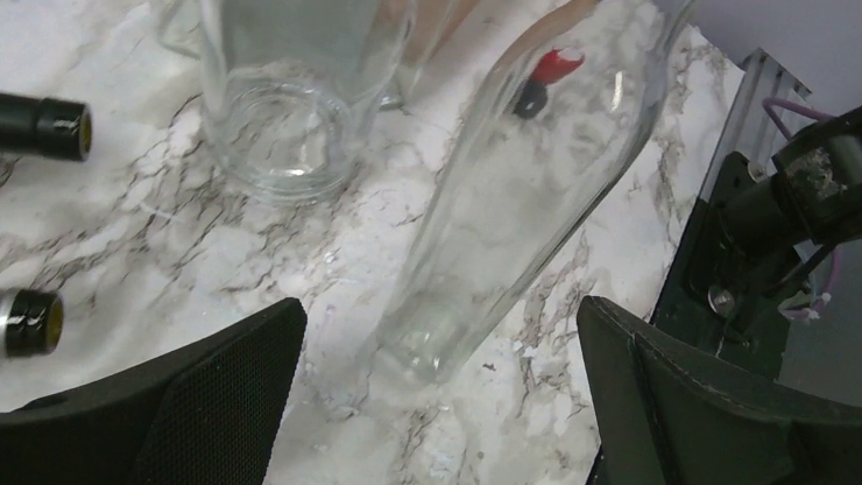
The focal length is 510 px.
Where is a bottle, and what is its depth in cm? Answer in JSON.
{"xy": [306, 18], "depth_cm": 20.8}
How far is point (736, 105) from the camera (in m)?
0.578
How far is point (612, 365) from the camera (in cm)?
12.0
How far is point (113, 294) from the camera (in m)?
0.256
